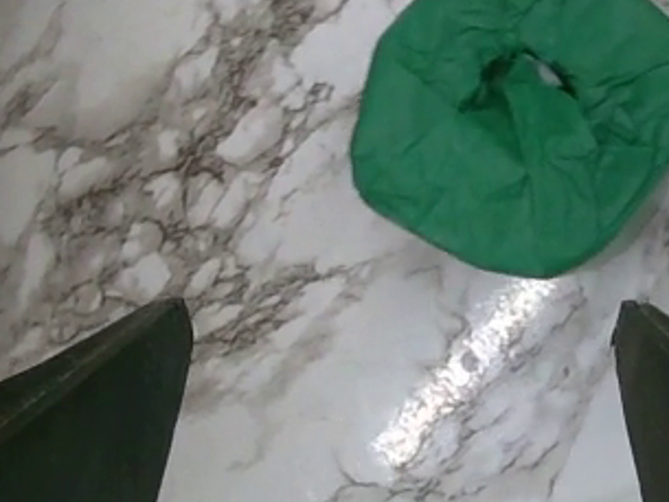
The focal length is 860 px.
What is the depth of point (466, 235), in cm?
28.4
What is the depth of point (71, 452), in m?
0.101
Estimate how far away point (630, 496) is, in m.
0.374
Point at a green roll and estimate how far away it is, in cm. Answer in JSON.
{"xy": [534, 90], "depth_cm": 28.4}
